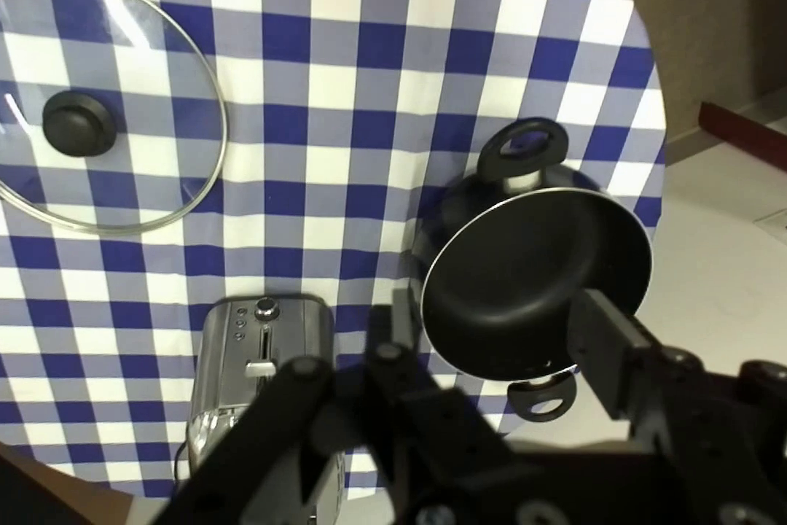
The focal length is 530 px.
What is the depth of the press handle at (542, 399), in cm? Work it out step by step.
Actual size ≈ 8.7 cm
Endpoints: (511, 406), (575, 392)
Size in the image = √((575 − 511)² + (406 − 392)²) = 66 px
Distance = focal length × actual size / size in the image = 530 × 8.7 / 66 = 69.9 cm
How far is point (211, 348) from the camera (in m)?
0.562
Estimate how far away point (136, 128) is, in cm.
51.1
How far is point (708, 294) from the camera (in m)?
0.981
